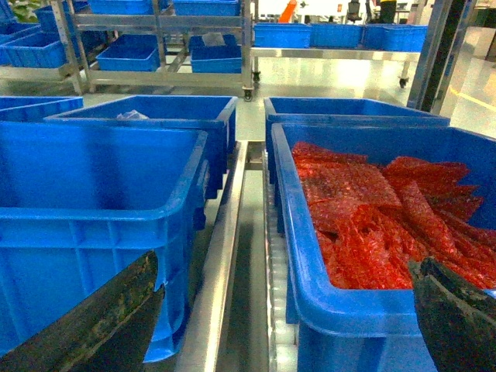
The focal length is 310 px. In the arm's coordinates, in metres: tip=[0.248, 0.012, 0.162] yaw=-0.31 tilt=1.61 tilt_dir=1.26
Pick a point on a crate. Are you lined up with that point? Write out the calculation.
Crate: at (311, 267)
Going straight down, the gripper lands: below the picture
Error right in the picture ≈ 0.024 m
Error up in the picture ≈ 0.060 m
Picture right, in the arm's axes = (cos(yaw), sin(yaw)) = (cos(-0.31), sin(-0.31)) = (0.952, -0.305)
Picture up, in the arm's axes = (-sin(yaw), cos(yaw)) = (0.305, 0.952)
Move = error right × picture right + error up × picture up = 0.024 × (0.952, -0.305) + 0.060 × (0.305, 0.952) = (0.041, 0.050) m
Goal = tip + move = (0.248, 0.012) + (0.041, 0.050) = (0.289, 0.062) m
Distance to move = √(0.041² + 0.050²) = 0.065 m
Lined up (within 0.02 m)? 0.065 ≥ 0.02, so no
